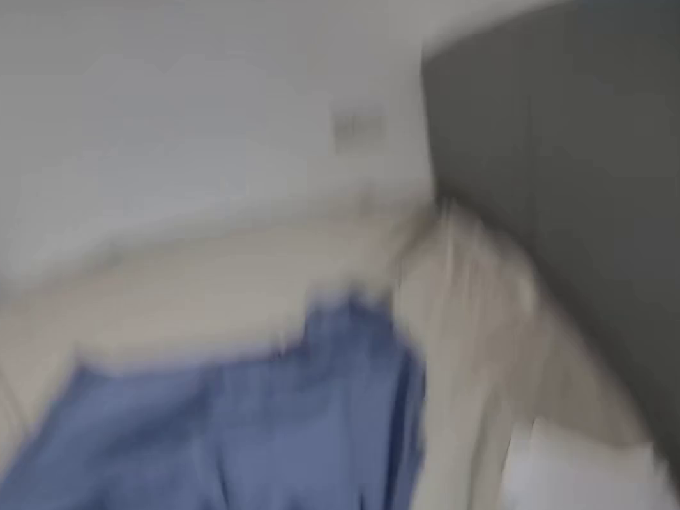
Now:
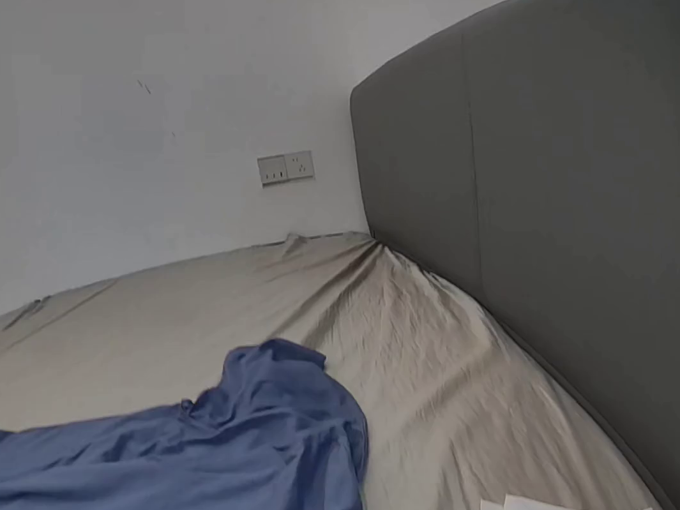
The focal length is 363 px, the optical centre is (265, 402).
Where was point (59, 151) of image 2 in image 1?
[129, 111]
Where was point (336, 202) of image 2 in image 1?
[404, 156]
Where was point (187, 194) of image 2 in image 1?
[258, 149]
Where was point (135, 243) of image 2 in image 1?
[208, 195]
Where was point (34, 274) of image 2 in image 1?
[110, 225]
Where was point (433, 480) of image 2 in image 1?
[477, 413]
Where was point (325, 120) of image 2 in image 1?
[391, 79]
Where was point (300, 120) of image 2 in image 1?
[366, 79]
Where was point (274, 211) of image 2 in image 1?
[343, 166]
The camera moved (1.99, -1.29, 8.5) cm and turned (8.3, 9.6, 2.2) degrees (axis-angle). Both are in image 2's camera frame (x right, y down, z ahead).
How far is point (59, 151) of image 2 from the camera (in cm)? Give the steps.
Same point in image 1: (129, 111)
Lens distortion: too large to triangulate
Estimated depth ≈ 93.3 cm
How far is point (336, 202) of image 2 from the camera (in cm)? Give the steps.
Same point in image 1: (404, 156)
Lens distortion: too large to triangulate
Estimated depth ≈ 112.2 cm
